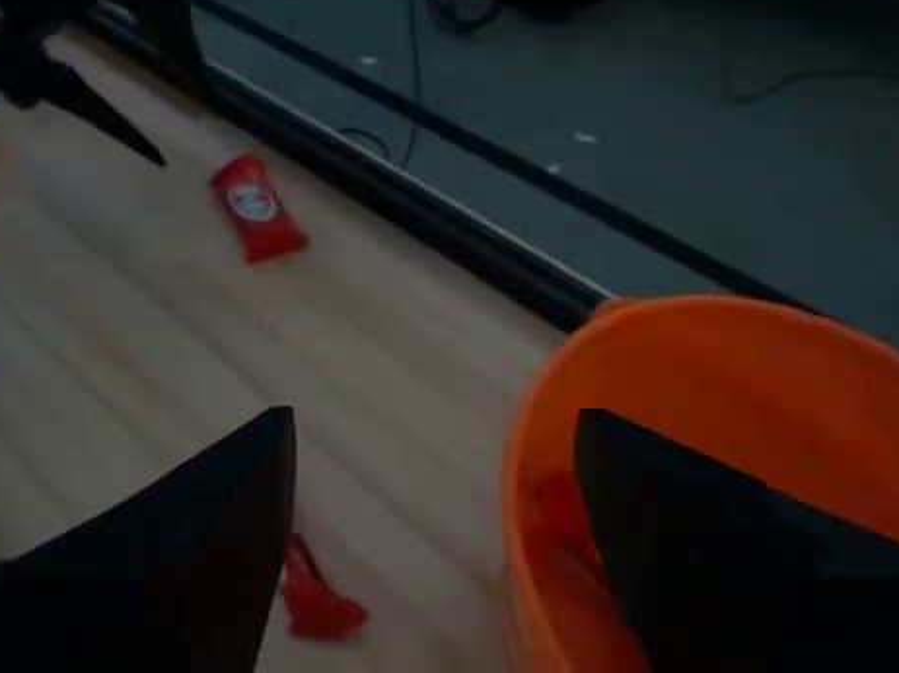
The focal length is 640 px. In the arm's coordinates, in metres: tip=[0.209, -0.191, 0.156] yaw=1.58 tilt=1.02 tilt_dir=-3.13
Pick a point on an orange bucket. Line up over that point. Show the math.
Orange bucket: at (767, 401)
Going straight down, the gripper lands at: (414, 644)
Offset right in the picture ≈ 0.121 m
Offset up in the picture ≈ 0.060 m
Picture right, in the arm's axes = (cos(yaw), sin(yaw)) = (cos(1.58), sin(1.58)) = (-0.009, 1.000)
Picture up, in the arm's axes = (-sin(yaw), cos(yaw)) = (-1.000, -0.009)
Move = offset right × picture right + offset up × picture up = 0.121 × (-0.009, 1.000) + 0.060 × (-1.000, -0.009) = (-0.061, 0.120) m
New position = tip + move = (0.209, -0.191) + (-0.061, 0.120) = (0.148, -0.071) m
Distance to move = √((-0.061)² + 0.120²) = 0.135 m
Lined up before moving (within 0.02 m)? 0.135 ≥ 0.02, so no
